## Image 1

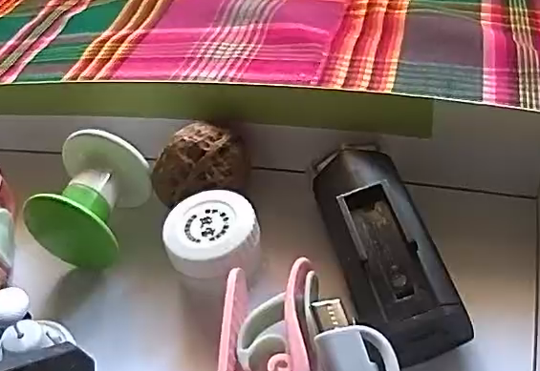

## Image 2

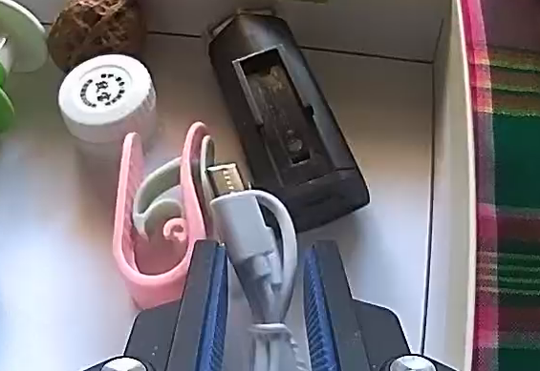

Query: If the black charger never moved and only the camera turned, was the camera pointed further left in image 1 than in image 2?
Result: Yes.
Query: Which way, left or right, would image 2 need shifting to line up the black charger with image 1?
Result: Right.
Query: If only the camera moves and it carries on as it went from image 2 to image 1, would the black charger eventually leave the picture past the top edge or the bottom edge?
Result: The bottom edge.
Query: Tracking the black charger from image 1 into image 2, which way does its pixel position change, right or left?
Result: Left.
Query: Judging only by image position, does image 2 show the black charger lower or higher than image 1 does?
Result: Higher.
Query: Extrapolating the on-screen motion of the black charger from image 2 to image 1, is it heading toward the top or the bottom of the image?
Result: The bottom.
